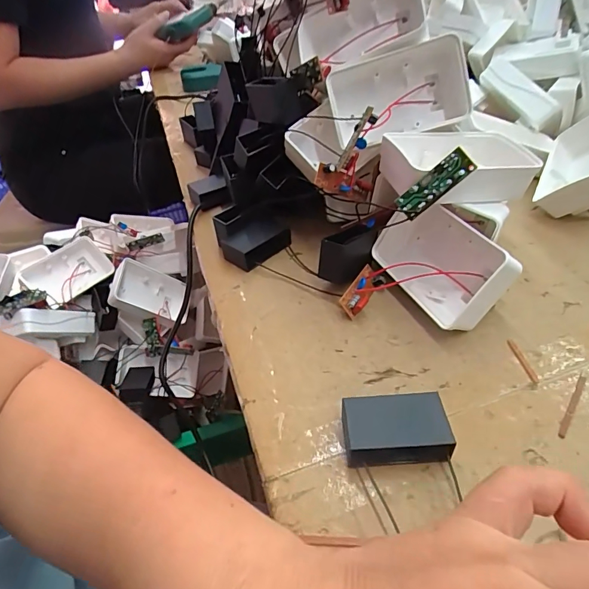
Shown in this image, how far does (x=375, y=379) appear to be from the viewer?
0.798 ft

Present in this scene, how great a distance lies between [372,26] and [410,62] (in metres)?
0.05

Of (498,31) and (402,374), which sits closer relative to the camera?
(402,374)

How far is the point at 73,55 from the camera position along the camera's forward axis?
753 millimetres

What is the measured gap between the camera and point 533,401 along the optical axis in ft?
0.73

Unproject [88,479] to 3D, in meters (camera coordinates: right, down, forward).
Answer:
(-0.084, 0.076, 0.172)

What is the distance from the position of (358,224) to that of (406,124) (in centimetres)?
7.6

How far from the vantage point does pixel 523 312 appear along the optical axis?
273 millimetres

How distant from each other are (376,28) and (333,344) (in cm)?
23.2

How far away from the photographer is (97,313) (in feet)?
1.61

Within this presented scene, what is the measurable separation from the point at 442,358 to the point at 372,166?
14.9 cm

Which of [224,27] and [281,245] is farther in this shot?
[224,27]

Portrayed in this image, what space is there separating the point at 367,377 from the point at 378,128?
16.4cm

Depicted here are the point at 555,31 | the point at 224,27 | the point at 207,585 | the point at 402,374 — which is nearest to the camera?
the point at 207,585

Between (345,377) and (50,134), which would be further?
(50,134)

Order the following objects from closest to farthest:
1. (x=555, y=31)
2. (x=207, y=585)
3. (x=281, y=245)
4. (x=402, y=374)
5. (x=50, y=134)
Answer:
(x=207, y=585), (x=402, y=374), (x=281, y=245), (x=555, y=31), (x=50, y=134)

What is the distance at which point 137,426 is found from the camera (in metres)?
0.21

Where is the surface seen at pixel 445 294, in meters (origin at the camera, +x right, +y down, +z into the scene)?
(0.099, 0.000, 0.275)

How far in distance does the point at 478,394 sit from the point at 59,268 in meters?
0.48

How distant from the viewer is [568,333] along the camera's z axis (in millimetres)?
254

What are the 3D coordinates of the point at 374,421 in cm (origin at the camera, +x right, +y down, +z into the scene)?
(3.8, 6.0, 20.1)

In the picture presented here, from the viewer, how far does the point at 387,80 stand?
0.995 ft

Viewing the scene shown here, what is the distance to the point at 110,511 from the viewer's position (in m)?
0.16
